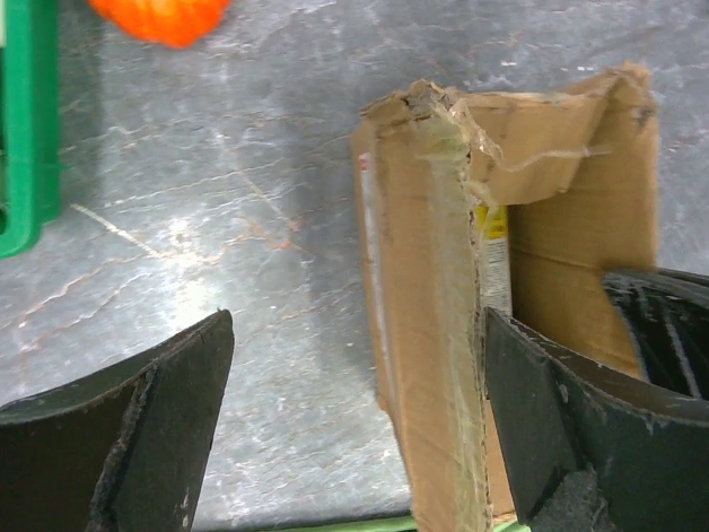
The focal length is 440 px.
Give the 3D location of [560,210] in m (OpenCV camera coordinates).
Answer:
(0.116, -0.031, 0.246)

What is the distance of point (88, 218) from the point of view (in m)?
0.287

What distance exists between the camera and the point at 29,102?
0.218 meters

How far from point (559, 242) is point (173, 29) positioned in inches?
9.76

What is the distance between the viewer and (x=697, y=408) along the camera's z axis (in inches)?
2.74

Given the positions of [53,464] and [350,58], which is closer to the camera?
[53,464]

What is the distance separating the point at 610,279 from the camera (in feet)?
0.714

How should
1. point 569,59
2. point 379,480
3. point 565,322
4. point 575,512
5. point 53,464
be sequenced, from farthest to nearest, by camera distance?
point 379,480 → point 569,59 → point 565,322 → point 575,512 → point 53,464

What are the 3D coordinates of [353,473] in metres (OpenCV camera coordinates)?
(0.000, 0.163, 0.346)

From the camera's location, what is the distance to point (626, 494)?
68mm

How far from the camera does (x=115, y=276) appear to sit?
0.295 metres

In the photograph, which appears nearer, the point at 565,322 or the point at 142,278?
the point at 565,322

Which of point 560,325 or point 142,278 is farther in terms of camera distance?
point 142,278

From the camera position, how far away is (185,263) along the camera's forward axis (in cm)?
30.1

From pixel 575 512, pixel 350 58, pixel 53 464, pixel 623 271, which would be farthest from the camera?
pixel 350 58

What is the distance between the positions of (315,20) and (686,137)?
0.983 ft

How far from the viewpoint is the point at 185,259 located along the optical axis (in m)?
0.301

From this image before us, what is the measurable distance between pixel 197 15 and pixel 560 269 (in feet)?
0.823

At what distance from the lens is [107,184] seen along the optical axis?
0.937 feet

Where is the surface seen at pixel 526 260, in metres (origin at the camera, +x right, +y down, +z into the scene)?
(0.114, -0.004, 0.290)

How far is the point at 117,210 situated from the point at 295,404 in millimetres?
182

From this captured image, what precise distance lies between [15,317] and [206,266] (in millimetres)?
126

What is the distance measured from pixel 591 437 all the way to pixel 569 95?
0.533ft
